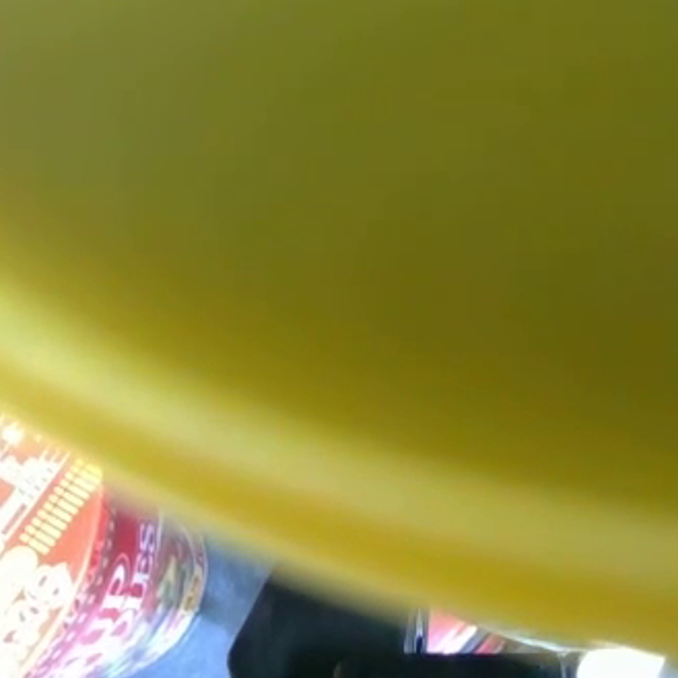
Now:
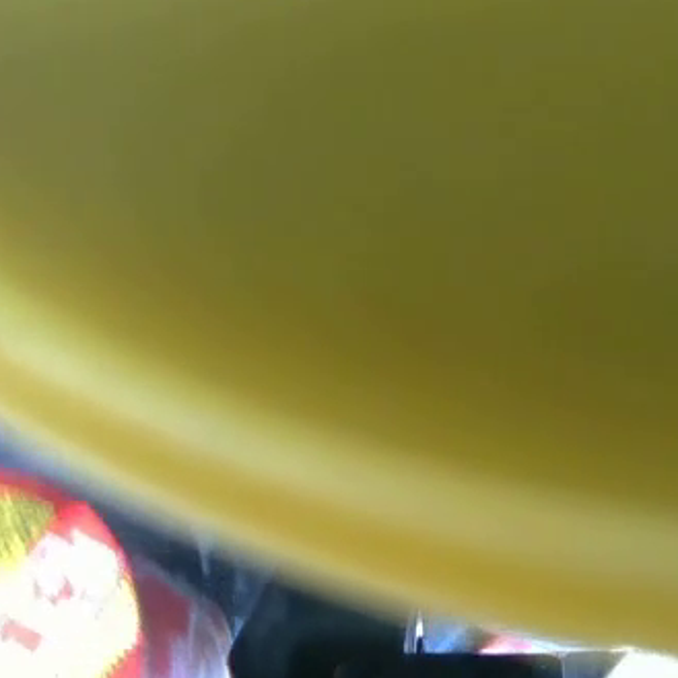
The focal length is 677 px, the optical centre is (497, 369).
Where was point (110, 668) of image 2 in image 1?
[76, 512]
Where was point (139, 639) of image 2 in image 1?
[105, 486]
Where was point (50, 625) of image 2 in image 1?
[17, 471]
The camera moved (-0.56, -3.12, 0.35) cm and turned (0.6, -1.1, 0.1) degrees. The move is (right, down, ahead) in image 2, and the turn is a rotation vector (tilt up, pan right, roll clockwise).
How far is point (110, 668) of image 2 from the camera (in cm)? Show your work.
In image 1: (76, 512)
Lens distortion: small
Corrected for the turn = (76, 512) rotated by (-0.6, 1.1, -0.1) degrees = (93, 518)
Shift in y = 518 − 668 = -150 px
Pixels from centre = 518 − 369 = 149 px
Depth = (focal length × move down − pixels from centre × move ahead) ÷ shift = (677 × (-3.12) − 149 × 0.35) ÷ (-150) = (-2112.24 − 52.15) ÷ (-150) = -2164.39 ÷ (-150) = 14.4 cm
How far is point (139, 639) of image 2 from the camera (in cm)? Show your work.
In image 1: (105, 486)
Lens distortion: small
Corrected for the turn = (105, 486) rotated by (-0.6, 1.1, -0.1) degrees = (122, 493)
Shift in y = 493 − 639 = -146 px
Pixels from centre = 493 − 369 = 124 px
Depth = (focal length × move down − pixels from centre × move ahead) ÷ shift = (677 × (-3.12) − 124 × 0.35) ÷ (-146) = (-2112.24 − 43.4) ÷ (-146) = -2155.64 ÷ (-146) = 14.8 cm
